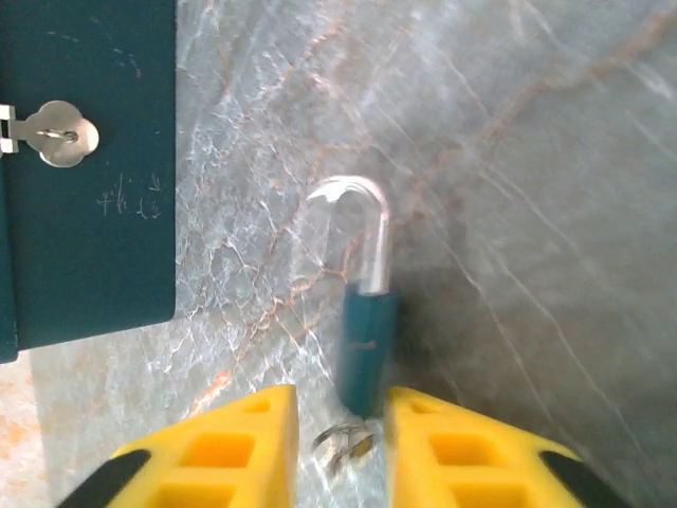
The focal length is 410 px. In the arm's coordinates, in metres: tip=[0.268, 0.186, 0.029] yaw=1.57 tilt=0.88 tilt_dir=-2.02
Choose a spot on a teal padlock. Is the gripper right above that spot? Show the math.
Teal padlock: pixel (367, 344)
Going straight down, the gripper lands at: (349, 404)
Error right in the image ≈ 0.006 m
Error up in the image ≈ 0.016 m
Image right, in the arm's axes = (cos(yaw), sin(yaw)) = (cos(1.57), sin(1.57)) = (0.001, 1.000)
Image up, in the arm's axes = (-sin(yaw), cos(yaw)) = (-1.000, 0.001)
Move = error right · image right + error up · image up = 0.006 · (0.001, 1.000) + 0.016 · (-1.000, 0.001) = (-0.016, 0.006) m
Target = tip + move = (0.268, 0.186) + (-0.016, 0.006) = (0.252, 0.192) m
Distance to move = √((-0.016)² + 0.006²) = 0.017 m
Lined up (within 0.02 m)? 0.017 < 0.02, so yes
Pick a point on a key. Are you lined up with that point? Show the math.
Key: pixel (347, 442)
Going straight down, the gripper lands at: (349, 404)
Error right in the image ≈ -0.014 m
Error up in the image ≈ -0.021 m
Image right, in the arm's axes = (cos(yaw), sin(yaw)) = (cos(1.57), sin(1.57)) = (0.001, 1.000)
Image up, in the arm's axes = (-sin(yaw), cos(yaw)) = (-1.000, 0.001)
Move = error right · image right + error up · image up = -0.014 · (0.001, 1.000) + (-0.021) · (-1.000, 0.001) = (0.021, -0.014) m
Target = tip + move = (0.268, 0.186) + (0.021, -0.014) = (0.289, 0.172) m
Distance to move = √(0.021² + (-0.014)²) = 0.025 m
Lined up (within 0.02 m)? 0.025 ≥ 0.02, so no
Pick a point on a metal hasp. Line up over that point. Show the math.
Metal hasp: pixel (48, 132)
Going straight down, the gripper lands at: (349, 404)
Error right in the image ≈ -0.113 m
Error up in the image ≈ 0.071 m
Image right, in the arm's axes = (cos(yaw), sin(yaw)) = (cos(1.57), sin(1.57)) = (0.001, 1.000)
Image up, in the arm's axes = (-sin(yaw), cos(yaw)) = (-1.000, 0.001)
Move = error right · image right + error up · image up = -0.113 · (0.001, 1.000) + 0.071 · (-1.000, 0.001) = (-0.071, -0.113) m
Target = tip + move = (0.268, 0.186) + (-0.071, -0.113) = (0.197, 0.073) m
Distance to move = √((-0.071)² + (-0.113)²) = 0.133 m
Lined up already (within 0.02 m)? 0.133 ≥ 0.02, so no
